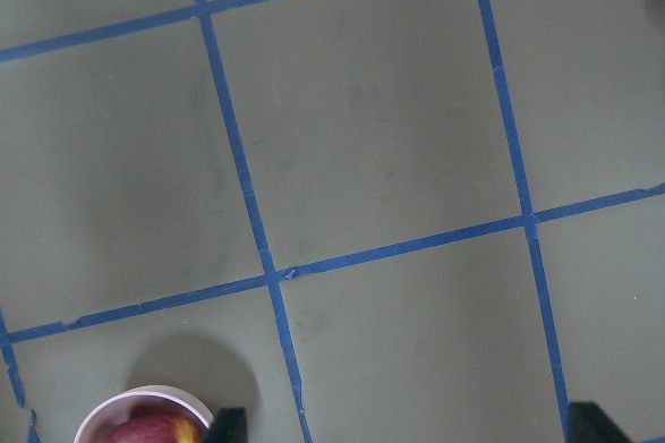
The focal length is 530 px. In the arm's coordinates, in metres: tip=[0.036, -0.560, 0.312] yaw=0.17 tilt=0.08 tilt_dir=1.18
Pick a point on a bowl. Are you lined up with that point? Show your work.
Bowl: pixel (150, 399)
Going straight down, the gripper lands at: (367, 281)
Error right in the image ≈ -0.190 m
Error up in the image ≈ -0.096 m
Image right, in the arm's axes = (cos(yaw), sin(yaw)) = (cos(0.17), sin(0.17)) = (0.986, 0.169)
Image up, in the arm's axes = (-sin(yaw), cos(yaw)) = (-0.169, 0.986)
Move = error right × image right + error up × image up = -0.190 × (0.986, 0.169) + (-0.096) × (-0.169, 0.986) = (-0.171, -0.127) m
Target = tip + move = (0.036, -0.560) + (-0.171, -0.127) = (-0.135, -0.687) m
Length of the move = √((-0.171)² + (-0.127)²) = 0.213 m
Lined up (within 0.02 m)? 0.213 ≥ 0.02, so no
